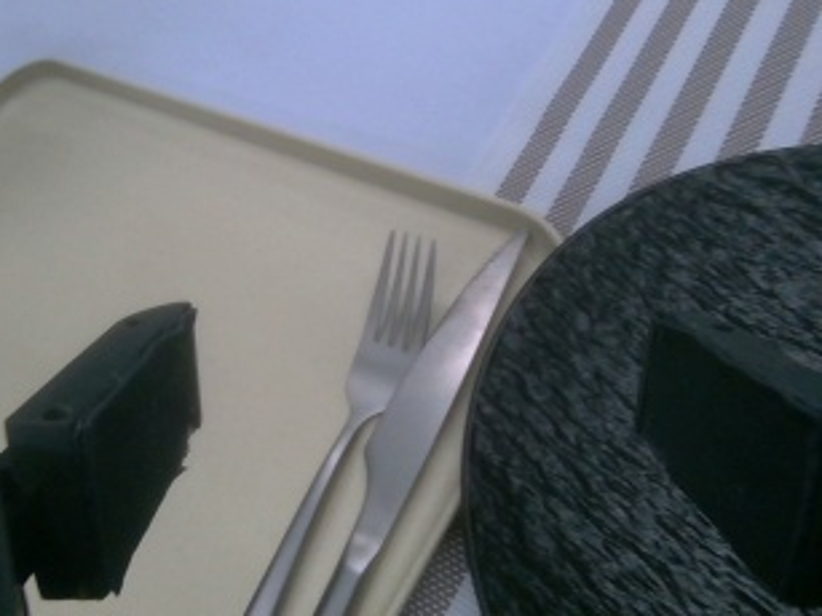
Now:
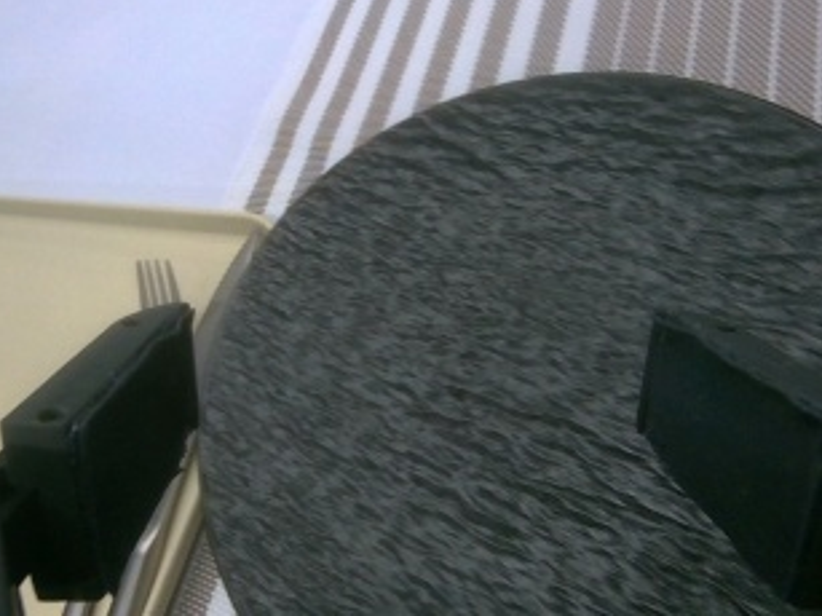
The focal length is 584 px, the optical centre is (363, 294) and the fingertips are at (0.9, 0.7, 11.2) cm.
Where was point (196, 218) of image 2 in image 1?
[446, 193]
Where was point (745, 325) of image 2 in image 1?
out of view
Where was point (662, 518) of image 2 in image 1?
out of view
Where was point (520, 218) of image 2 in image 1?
out of view
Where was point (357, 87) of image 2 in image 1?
[648, 94]
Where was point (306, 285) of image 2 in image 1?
[605, 316]
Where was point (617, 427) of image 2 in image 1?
out of view
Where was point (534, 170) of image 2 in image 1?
out of view
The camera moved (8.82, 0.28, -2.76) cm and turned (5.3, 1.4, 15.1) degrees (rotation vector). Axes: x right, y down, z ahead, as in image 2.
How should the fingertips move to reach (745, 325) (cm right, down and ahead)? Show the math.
Same point in image 1: out of view, so can't triangulate
Estimated depth ~ 15.1 cm
Right of the camera = (x - centre x) * depth / focal length = (745 - 363) * 15.1 / 584 = 9.9 cm
Down from the camera = (y - centre y) * depth / focal length = (325 - 294) * 15.1 / 584 = 0.8 cm
From the fingertips = (right, down, depth) - fingertips = (9.9, 0.8, 15.1) - (0.9, 0.7, 11.2) = (9.0, 0.1, 3.9) cm
If I closed now, would that point be between the fingertips? no
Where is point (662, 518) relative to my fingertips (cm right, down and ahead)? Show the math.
Same point in image 1: out of view, so can't triangulate
Estimated depth ~ 14.0 cm
Right of the camera = (x - centre x) * depth / focal length = (662 - 363) * 14.0 / 584 = 7.2 cm
Down from the camera = (y - centre y) * depth / focal length = (518 - 294) * 14.0 / 584 = 5.4 cm
From the fingertips = (right, down, depth) - fingertips = (7.2, 5.4, 14.0) - (0.9, 0.7, 11.2) = (6.3, 4.7, 2.8) cm
If I closed now, would that point be between the fingertips? no
